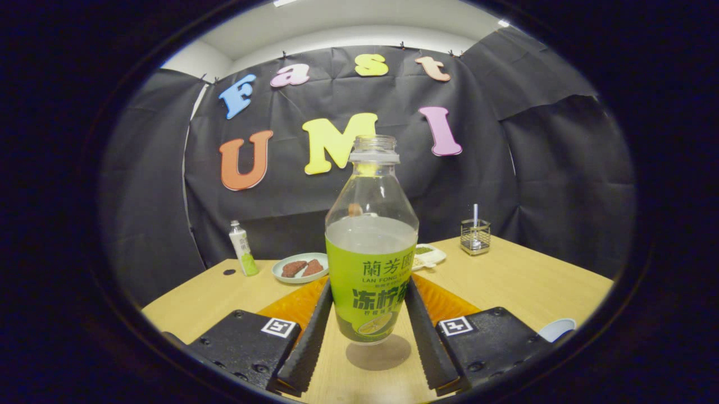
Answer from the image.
which farther the orange mat near (x=292, y=303) or the small dish near (x=429, y=255): the small dish
camera range to point (x=465, y=177): 708 mm
the bottle near (x=371, y=264) distance from lens: 103 mm
less depth (the small white-and-green tube near (x=242, y=248) vs point (x=395, y=303)): point (x=395, y=303)
